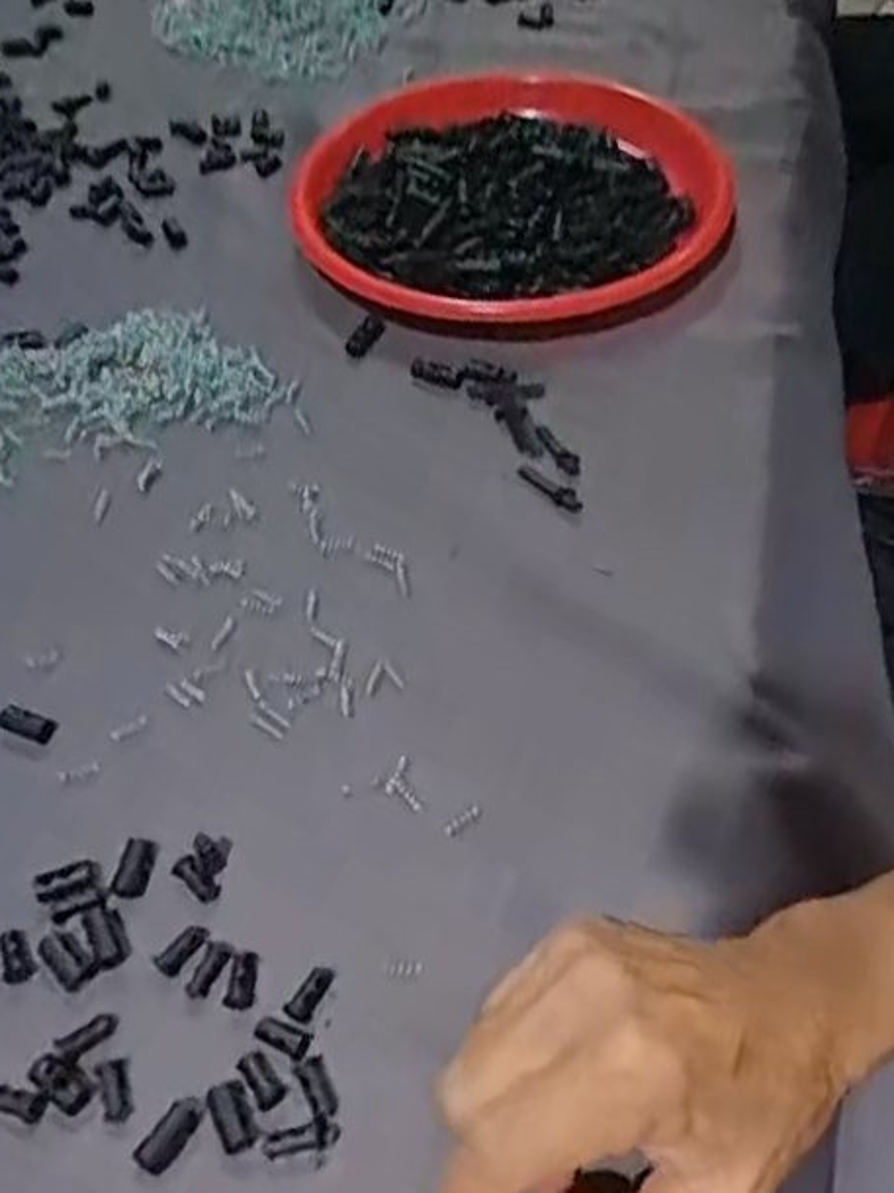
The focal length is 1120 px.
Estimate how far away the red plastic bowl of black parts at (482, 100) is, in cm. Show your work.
Edge pixels: (289, 198), (737, 198)
True size ~ 23.1 cm
Size in the image = 737 - 289 = 448 px
Depth = focal length * true size / size in the image = 1120 * 23.1 / 448 = 57.8 cm
